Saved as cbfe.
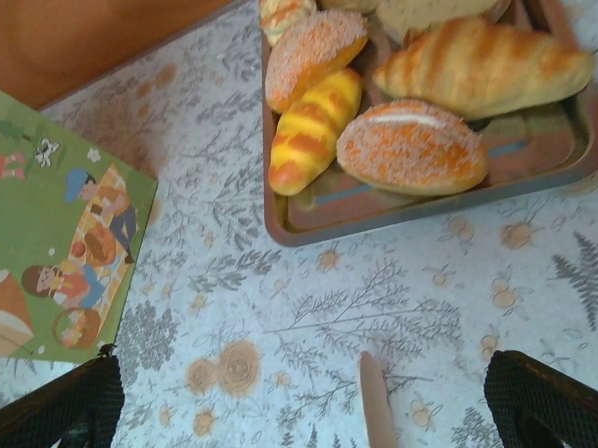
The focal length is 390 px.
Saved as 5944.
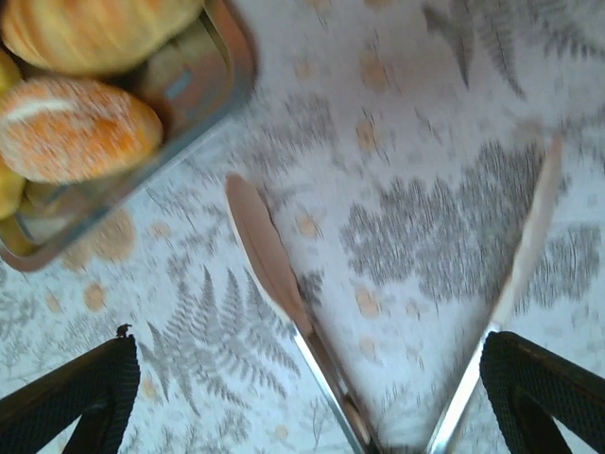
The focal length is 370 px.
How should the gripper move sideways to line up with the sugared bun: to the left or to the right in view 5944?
Left.
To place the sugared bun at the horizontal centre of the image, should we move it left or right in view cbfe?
Left.
